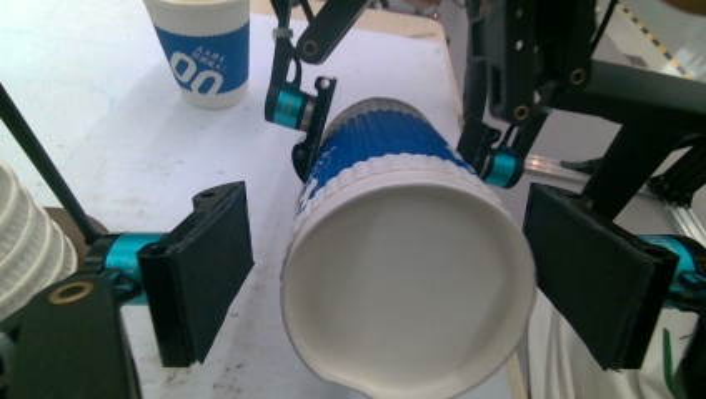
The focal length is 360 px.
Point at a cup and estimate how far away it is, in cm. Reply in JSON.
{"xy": [202, 27], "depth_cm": 25.4}
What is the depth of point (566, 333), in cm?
27.4
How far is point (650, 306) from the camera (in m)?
0.066
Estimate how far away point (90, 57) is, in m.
0.342
